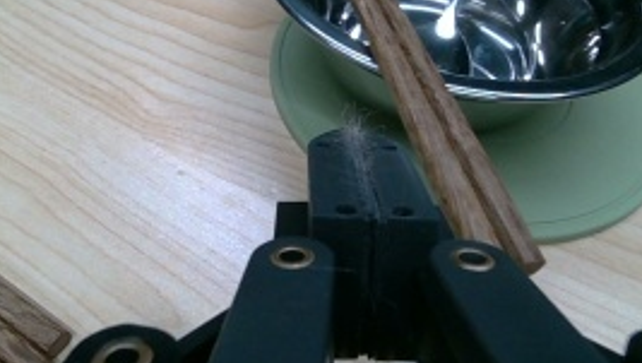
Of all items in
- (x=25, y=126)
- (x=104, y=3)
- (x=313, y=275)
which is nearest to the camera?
(x=313, y=275)

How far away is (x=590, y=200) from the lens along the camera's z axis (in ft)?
0.59

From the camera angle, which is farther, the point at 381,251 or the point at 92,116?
the point at 92,116

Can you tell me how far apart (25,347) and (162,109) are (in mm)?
93

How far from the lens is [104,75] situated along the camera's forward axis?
0.20 metres

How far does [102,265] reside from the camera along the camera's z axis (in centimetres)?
15.4

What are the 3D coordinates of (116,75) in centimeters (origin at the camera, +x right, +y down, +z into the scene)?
(-8.1, -4.2, 20.2)

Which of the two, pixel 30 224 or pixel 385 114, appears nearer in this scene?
pixel 30 224

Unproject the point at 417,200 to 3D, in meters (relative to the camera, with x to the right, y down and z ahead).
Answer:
(0.015, 0.003, 0.084)

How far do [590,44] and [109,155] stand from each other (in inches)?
6.88

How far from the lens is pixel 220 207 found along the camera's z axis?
0.17 metres

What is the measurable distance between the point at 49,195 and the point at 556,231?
16.4cm

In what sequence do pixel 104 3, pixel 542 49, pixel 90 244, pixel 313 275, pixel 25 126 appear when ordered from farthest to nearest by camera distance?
pixel 104 3 > pixel 542 49 > pixel 25 126 > pixel 90 244 > pixel 313 275

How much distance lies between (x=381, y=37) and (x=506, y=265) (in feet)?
0.28

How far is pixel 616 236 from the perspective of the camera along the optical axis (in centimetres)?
17.6

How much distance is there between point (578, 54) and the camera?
19.1 centimetres

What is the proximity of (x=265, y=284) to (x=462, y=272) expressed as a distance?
26mm

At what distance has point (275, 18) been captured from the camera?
0.763ft

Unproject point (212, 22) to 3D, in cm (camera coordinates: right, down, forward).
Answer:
(-4.8, -7.0, 22.7)

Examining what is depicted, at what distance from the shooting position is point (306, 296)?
6.5 cm

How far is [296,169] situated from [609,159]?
113mm

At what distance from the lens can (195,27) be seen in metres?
0.22

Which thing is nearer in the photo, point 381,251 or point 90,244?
point 381,251
